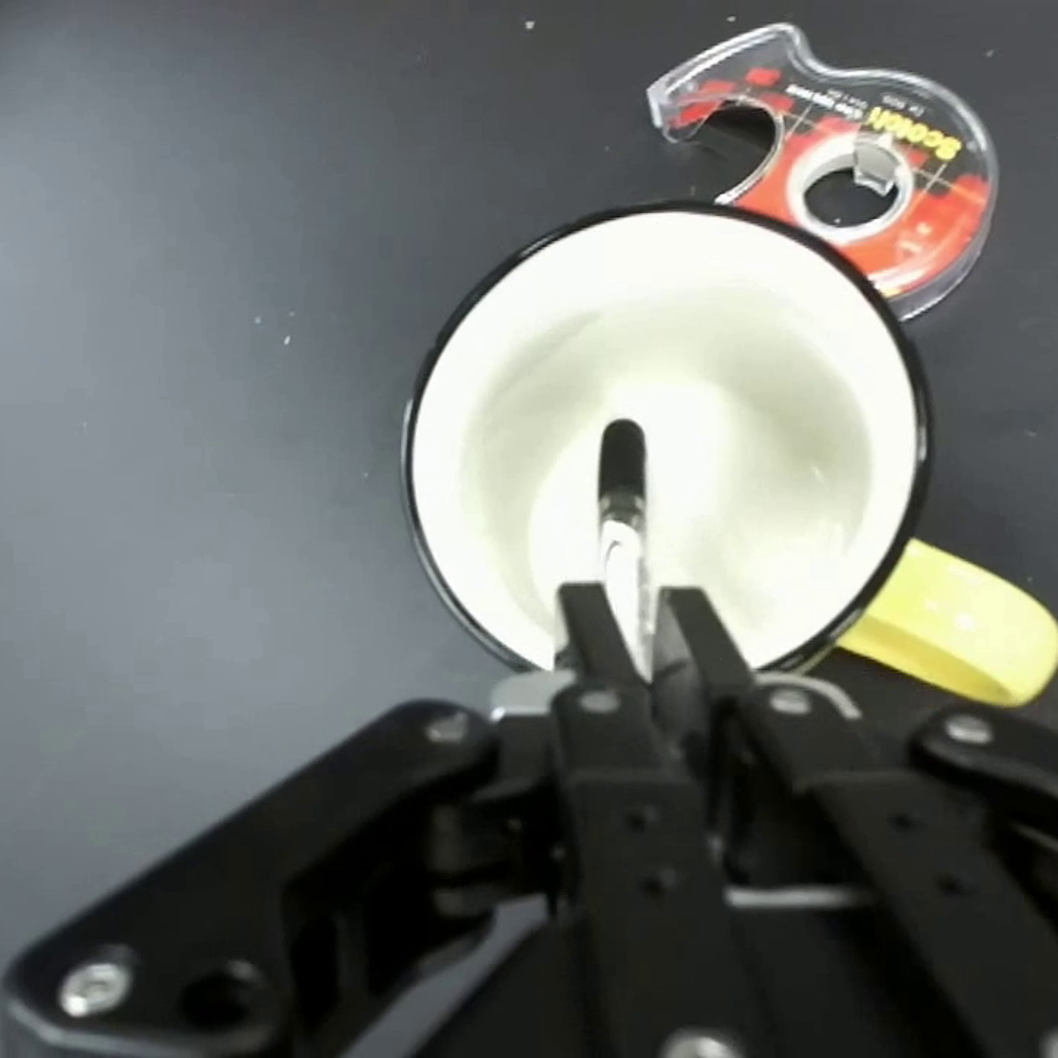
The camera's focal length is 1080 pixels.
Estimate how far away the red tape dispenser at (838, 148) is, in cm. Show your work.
Physical span ≈ 9.2 cm
Opposite edges: (692, 57), (984, 240)
Span in pixels = √((984 − 692)² + (240 − 57)²) = 345 px
Depth = focal length × physical span ÷ span in pixels = 1080 × 9.2 ÷ 345 = 28.8 cm
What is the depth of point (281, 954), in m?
0.089
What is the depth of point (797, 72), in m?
0.281
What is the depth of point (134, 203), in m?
0.359
